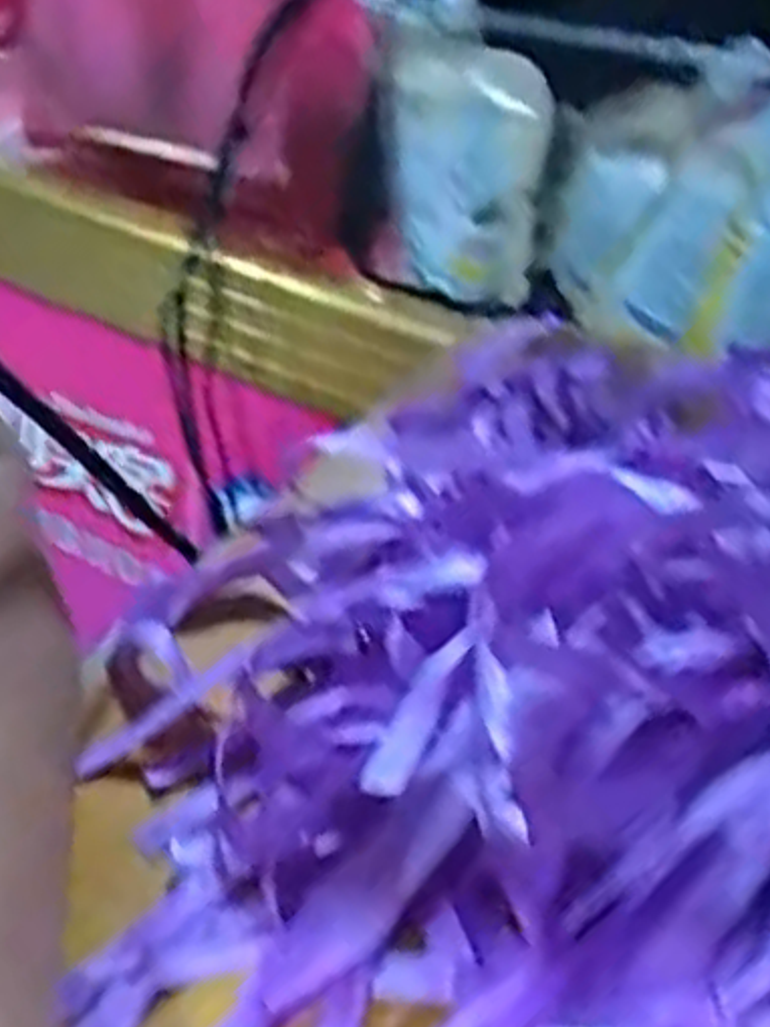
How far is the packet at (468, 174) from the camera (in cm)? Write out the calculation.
Edges: (468, 36), (468, 304)
Actual size ≈ 12.2 cm
Size in the image = 304 - 36 = 268 px
Focal length ≈ 1250 px
Depth = focal length * actual size / size in the image = 1250 * 12.2 / 268 = 56.9 cm
